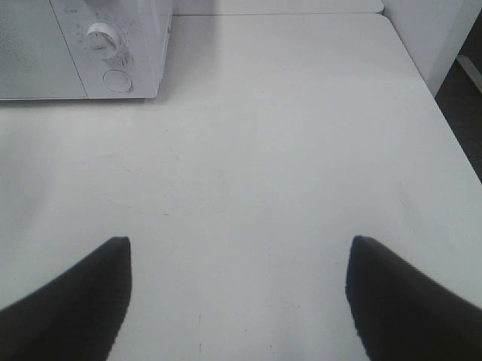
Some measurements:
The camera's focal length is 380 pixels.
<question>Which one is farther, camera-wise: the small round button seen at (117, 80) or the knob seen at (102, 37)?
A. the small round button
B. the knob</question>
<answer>A</answer>
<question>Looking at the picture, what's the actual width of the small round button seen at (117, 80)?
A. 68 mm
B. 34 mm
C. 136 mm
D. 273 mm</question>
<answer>B</answer>
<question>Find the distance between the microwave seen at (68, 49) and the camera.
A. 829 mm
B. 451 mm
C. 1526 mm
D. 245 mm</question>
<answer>B</answer>
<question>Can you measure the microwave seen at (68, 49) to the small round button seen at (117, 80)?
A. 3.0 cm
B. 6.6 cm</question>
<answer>B</answer>
